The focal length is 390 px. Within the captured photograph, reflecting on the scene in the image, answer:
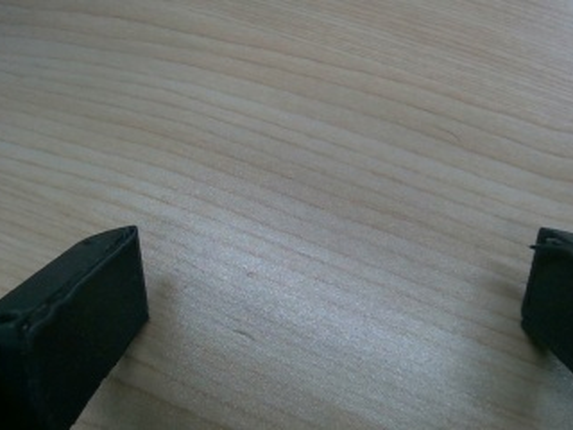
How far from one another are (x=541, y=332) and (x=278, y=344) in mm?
57

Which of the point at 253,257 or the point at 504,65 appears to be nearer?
the point at 253,257

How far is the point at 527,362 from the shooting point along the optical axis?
0.088 metres

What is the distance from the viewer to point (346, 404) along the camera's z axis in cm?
8.6

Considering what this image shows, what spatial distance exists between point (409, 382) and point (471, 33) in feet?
0.398

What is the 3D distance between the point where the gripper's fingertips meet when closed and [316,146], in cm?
2.8

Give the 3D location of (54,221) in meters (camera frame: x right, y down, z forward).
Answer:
(-0.064, 0.002, 0.109)

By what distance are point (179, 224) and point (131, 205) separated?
0.62 inches

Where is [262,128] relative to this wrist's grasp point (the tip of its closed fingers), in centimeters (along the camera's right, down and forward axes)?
(-2.0, -3.3, 0.9)

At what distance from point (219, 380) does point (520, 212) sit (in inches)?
3.55

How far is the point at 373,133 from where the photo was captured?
0.389 feet

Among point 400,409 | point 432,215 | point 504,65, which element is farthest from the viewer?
point 504,65

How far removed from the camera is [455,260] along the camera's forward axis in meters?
0.100

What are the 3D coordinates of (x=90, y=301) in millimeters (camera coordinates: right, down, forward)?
(-33, 15, 66)

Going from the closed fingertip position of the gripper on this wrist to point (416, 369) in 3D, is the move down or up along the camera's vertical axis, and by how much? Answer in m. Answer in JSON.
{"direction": "down", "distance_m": 0.029}

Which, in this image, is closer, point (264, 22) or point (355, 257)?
point (355, 257)

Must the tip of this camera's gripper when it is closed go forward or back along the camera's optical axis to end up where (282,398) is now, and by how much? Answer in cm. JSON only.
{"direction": "back", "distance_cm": 2.5}

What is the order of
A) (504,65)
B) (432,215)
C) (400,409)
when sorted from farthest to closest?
(504,65), (432,215), (400,409)

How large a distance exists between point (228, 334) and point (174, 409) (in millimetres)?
20

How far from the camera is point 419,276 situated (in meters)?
0.098

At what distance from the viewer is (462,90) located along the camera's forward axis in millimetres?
125

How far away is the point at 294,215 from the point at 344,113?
1.54 inches

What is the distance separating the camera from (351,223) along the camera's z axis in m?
0.106

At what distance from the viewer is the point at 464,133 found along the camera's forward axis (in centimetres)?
11.8

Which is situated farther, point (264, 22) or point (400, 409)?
point (264, 22)

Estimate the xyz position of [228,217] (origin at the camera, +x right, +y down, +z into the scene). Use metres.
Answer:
(-0.016, 0.001, 0.107)

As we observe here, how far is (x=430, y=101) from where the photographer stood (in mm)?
124
